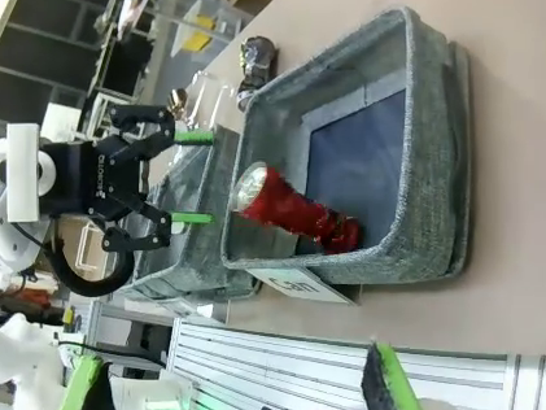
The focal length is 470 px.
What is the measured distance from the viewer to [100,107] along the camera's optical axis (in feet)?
15.979

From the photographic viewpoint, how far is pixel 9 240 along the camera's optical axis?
14.87 inches

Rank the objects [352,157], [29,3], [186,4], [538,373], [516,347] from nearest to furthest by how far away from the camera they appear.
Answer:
[516,347]
[538,373]
[352,157]
[186,4]
[29,3]

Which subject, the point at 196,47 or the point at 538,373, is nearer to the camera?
the point at 538,373

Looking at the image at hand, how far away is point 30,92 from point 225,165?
5.015m

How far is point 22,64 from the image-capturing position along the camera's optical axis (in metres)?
4.650

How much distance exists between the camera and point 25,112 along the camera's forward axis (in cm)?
469.1

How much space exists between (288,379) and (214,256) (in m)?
0.282

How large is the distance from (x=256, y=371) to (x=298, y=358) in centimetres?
13.2

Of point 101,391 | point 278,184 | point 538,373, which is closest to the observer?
point 101,391

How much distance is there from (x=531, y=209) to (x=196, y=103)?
0.896 metres

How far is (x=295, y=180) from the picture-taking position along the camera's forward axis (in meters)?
0.591

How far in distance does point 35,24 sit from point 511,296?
5.695 metres

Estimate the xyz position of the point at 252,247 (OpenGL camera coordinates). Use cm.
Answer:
(-2.5, -5.1, -56.9)

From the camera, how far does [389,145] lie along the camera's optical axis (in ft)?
1.520

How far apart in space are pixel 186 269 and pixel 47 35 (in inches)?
208.34

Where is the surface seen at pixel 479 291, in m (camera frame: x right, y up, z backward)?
(0.159, -0.063, -0.335)

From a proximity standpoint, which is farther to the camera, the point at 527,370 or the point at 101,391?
the point at 527,370

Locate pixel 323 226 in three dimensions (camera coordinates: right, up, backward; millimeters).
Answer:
(50, -21, -464)

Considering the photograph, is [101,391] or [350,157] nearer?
[101,391]

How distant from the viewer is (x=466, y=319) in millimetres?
338

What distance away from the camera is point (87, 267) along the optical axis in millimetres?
2342

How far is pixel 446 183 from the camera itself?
1.121ft
